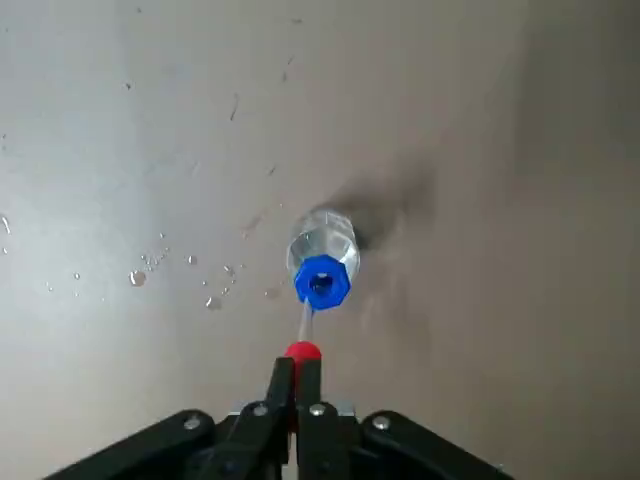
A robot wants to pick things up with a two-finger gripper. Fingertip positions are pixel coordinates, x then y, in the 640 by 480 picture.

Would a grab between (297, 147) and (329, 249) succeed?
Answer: No

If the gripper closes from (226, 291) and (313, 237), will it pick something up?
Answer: No

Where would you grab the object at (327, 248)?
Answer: [[288, 288], [357, 241]]

